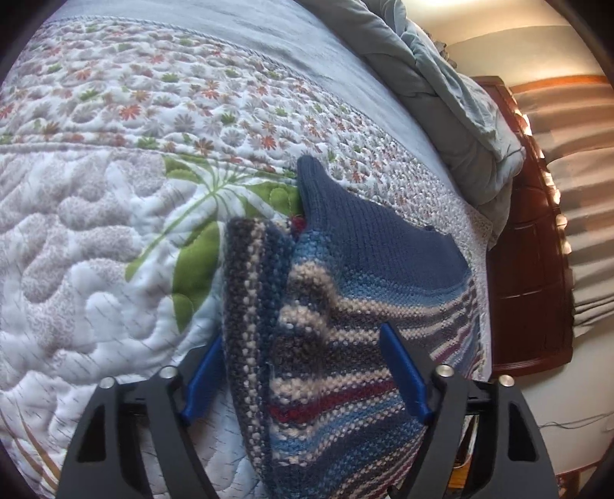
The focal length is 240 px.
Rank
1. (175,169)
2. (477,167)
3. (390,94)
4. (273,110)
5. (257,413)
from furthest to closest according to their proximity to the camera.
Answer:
(477,167) → (390,94) → (273,110) → (175,169) → (257,413)

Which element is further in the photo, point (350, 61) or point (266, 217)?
point (350, 61)

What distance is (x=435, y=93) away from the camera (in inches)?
16.90

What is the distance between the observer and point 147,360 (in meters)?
0.074

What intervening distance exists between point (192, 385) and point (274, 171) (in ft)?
0.445

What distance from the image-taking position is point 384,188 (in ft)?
0.842

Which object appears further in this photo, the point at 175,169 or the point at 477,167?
the point at 477,167

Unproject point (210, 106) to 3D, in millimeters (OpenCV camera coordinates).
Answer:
(-65, -104, 124)

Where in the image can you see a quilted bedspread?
(96,230)

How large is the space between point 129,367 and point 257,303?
0.063 meters

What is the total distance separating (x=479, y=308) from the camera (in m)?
0.607

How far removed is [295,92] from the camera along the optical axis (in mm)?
195

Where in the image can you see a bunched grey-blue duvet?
(460,114)

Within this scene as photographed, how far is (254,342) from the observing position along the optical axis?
0.086 m

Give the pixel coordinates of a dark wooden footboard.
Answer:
(529, 249)

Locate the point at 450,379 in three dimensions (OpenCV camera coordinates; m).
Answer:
(0.050, 0.041, 0.062)

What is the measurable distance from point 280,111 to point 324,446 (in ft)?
0.776

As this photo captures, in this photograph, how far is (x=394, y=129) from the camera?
0.360 meters

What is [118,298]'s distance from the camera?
71 millimetres

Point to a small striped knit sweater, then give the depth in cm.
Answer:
[345,307], 12.4 cm

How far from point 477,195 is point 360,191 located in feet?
2.332
